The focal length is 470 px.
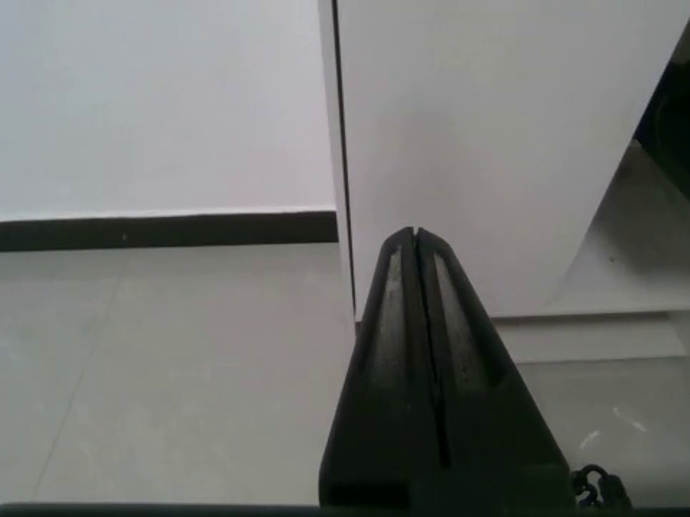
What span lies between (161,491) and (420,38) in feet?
1.70

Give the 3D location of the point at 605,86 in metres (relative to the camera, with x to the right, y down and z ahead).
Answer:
(0.173, -0.114, 0.298)

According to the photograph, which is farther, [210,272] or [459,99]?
[210,272]

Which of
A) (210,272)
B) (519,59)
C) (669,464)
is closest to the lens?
(519,59)

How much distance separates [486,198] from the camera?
0.37m

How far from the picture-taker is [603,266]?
50.8 centimetres

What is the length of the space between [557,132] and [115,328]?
59.2 centimetres

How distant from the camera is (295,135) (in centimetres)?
59.5

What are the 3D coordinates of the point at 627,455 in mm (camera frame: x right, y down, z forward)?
(331, 232, 518)

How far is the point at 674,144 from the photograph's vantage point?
0.32 meters

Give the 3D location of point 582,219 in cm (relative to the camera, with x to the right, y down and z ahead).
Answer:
(20.4, -3.4, 38.7)

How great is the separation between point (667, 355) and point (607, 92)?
45.3 cm

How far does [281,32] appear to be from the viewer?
1.649 ft

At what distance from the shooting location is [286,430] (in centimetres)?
55.4

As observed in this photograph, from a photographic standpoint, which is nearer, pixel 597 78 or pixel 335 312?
pixel 597 78

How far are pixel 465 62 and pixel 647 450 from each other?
0.51 metres

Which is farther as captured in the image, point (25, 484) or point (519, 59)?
point (25, 484)

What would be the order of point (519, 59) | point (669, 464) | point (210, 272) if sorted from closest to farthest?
point (519, 59) < point (669, 464) < point (210, 272)

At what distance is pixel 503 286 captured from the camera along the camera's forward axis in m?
0.46

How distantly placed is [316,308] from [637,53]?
479mm

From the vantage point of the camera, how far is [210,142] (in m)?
0.60

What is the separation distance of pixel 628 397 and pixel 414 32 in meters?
0.53

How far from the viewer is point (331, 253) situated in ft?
2.33
